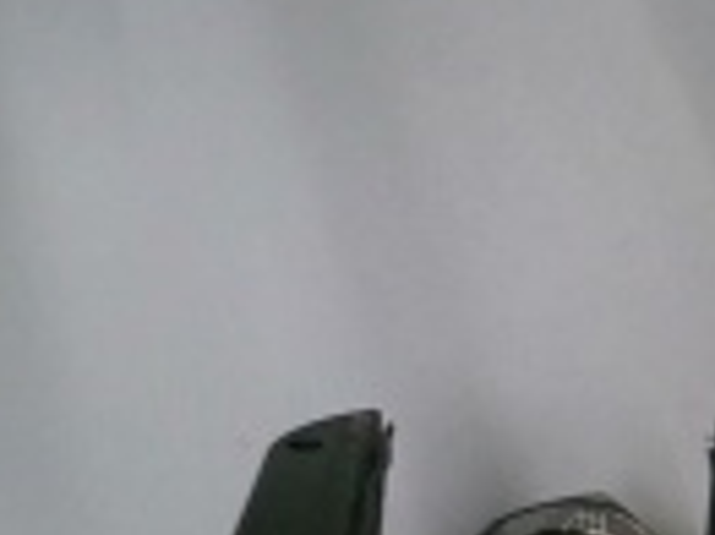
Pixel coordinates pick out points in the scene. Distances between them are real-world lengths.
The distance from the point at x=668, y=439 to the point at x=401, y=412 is 0.027 metres.
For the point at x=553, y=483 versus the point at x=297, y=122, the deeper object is the point at x=297, y=122.
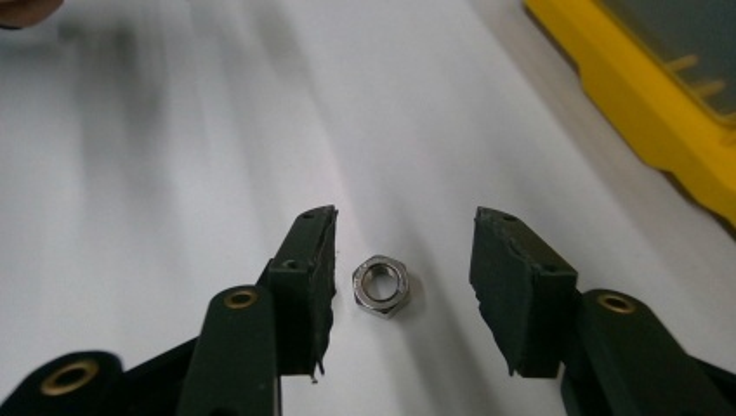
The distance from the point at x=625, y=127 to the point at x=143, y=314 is 0.224 metres.
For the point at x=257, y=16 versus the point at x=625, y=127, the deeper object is the point at x=257, y=16.
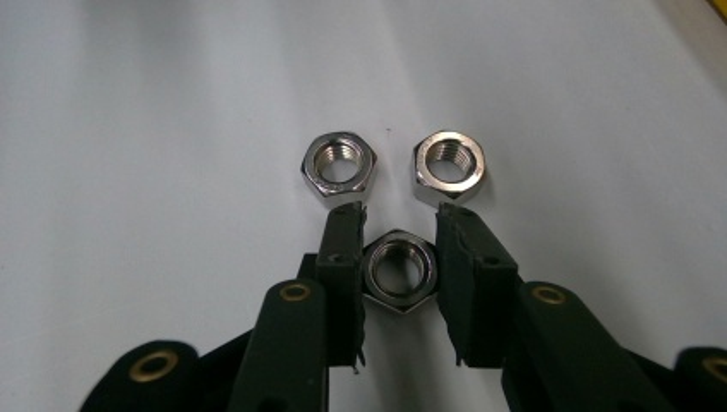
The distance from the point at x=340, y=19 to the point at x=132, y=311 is 0.123 metres.
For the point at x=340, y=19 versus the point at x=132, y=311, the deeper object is the point at x=340, y=19.
